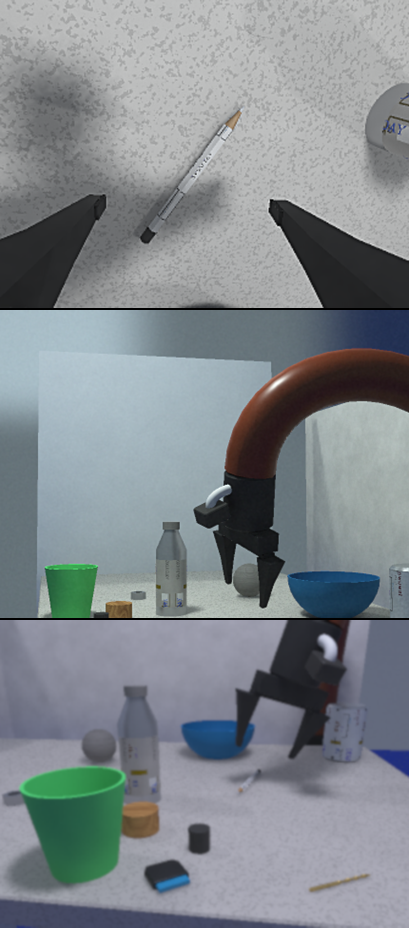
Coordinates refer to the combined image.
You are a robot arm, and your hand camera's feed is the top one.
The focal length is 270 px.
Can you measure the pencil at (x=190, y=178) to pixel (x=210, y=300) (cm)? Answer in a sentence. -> Going straight from the pencil at (x=190, y=178) to pixel (x=210, y=300) covers 14.2 cm.
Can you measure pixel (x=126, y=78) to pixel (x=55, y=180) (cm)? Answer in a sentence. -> Going straight from pixel (x=126, y=78) to pixel (x=55, y=180) covers 7.9 cm.
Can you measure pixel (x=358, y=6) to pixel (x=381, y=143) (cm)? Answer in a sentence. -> Going straight from pixel (x=358, y=6) to pixel (x=381, y=143) covers 10.3 cm.
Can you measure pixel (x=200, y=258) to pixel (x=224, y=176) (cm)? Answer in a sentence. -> Going straight from pixel (x=200, y=258) to pixel (x=224, y=176) covers 7.9 cm.
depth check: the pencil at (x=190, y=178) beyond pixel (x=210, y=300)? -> No
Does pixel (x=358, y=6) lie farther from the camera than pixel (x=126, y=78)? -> Yes
